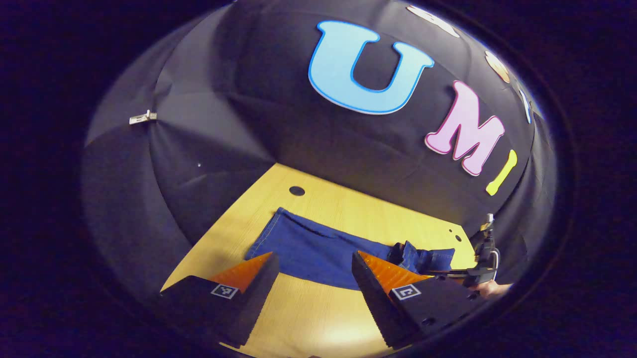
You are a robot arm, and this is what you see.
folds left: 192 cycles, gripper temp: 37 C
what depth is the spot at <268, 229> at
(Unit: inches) Approximately 14.9 in.
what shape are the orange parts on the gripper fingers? They look like pointed wedges, roughly triangular.
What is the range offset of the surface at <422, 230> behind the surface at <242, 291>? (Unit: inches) The surface at <422, 230> sits 20.0 in further back.
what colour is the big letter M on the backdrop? The letter M is pink.
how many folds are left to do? 192 cycles
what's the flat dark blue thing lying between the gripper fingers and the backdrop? A piece of blue fabric
